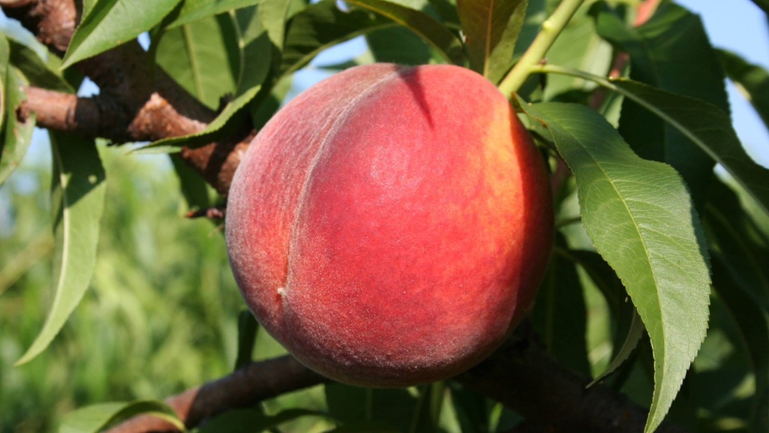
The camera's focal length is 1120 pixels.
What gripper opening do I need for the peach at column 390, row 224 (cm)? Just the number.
7.1
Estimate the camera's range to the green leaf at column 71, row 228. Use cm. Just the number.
31.3
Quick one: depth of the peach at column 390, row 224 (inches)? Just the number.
9.0
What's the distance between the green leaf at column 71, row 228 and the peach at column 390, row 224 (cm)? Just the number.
12.2
